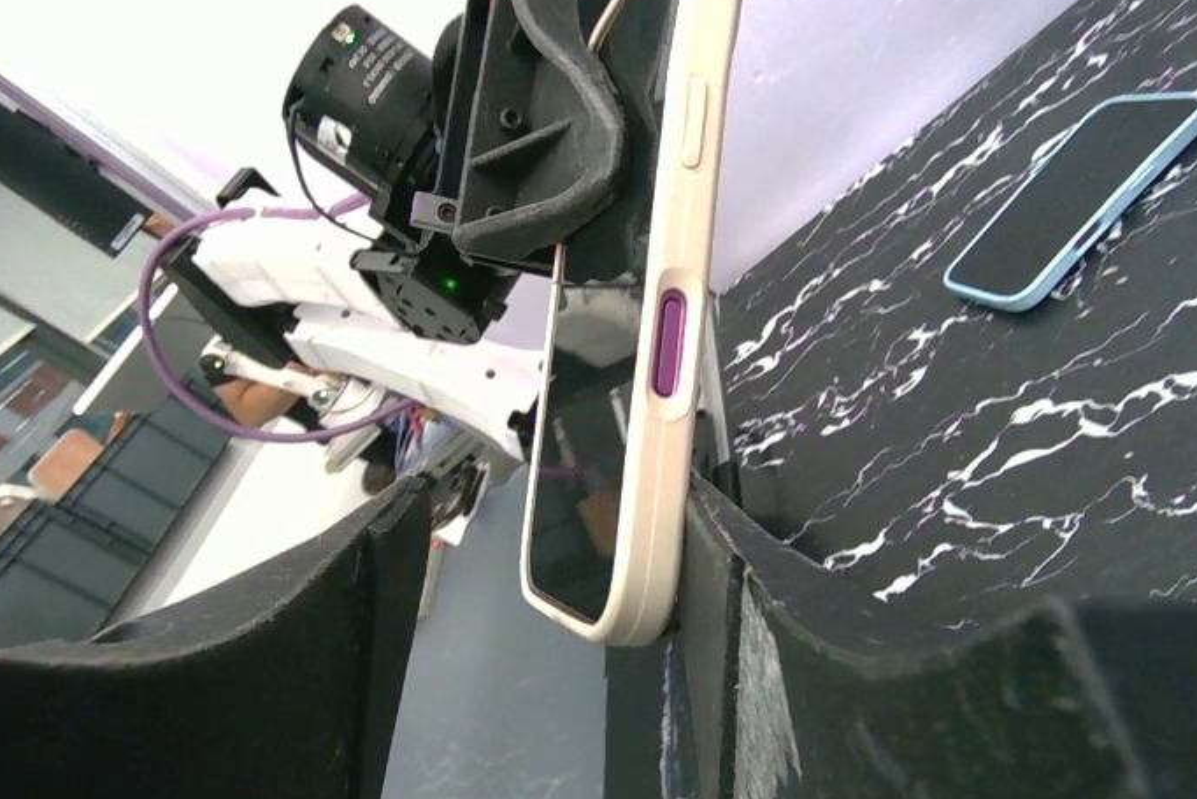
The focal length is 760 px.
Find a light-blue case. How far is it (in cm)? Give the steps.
Pixel: (1080, 199)
Endpoints: (975, 303), (1172, 91)
Span in the image = sqrt((1172 - 975)^2 + (303 - 91)^2) = 289 px
Actual span ≈ 15.9 cm
Depth = focal length * actual span / span in the image = 760 * 15.9 / 289 = 41.8 cm
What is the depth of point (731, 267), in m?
0.758
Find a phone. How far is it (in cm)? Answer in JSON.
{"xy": [580, 475], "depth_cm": 16.1}
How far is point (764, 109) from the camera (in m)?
0.670
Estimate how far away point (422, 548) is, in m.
0.128
